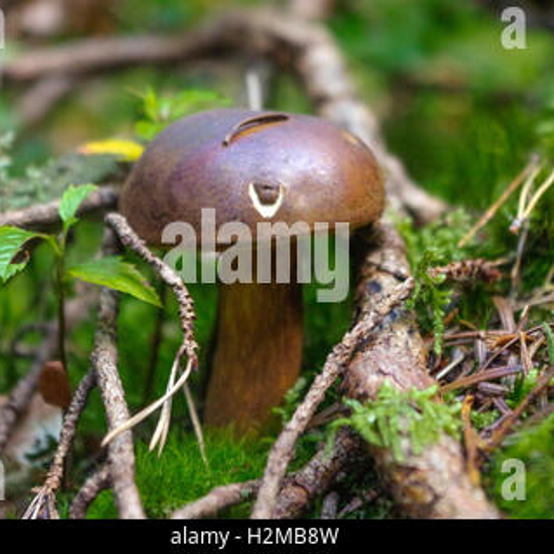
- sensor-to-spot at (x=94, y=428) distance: 34.7 cm
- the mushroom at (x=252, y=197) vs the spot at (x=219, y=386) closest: the mushroom at (x=252, y=197)
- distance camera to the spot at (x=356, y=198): 30.0 cm
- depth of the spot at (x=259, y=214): 28.7 cm
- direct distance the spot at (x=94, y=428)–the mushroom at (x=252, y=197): 10.5 cm
